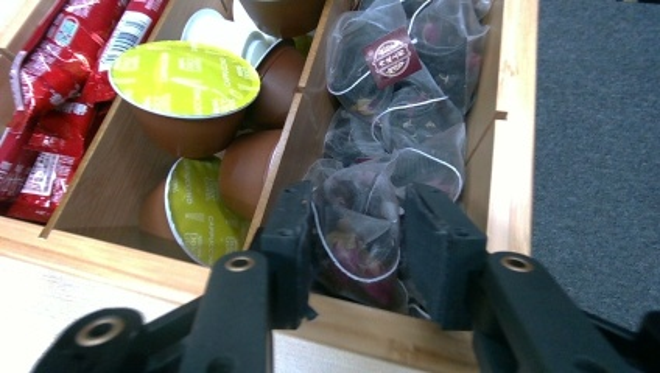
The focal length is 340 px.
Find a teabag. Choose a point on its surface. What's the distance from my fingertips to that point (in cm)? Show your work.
Where the fingertips would meet: at (356, 206), depth ≈ 11.2 cm
Teabag: at (447, 30), depth ≈ 14.7 cm
Ahead = object depth - fingertip depth = 14.7 - 11.2 = 3.5 cm
Right of the fingertips ≈ 4.3 cm
Down from the fingertips ≈ -7.5 cm
Total distance = √(ahead² + right² + down²) = √(3.5² + 4.3² + (-7.5)²) = 9.3 cm
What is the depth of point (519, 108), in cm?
12.0
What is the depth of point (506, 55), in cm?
12.8
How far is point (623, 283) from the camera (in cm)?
89.5
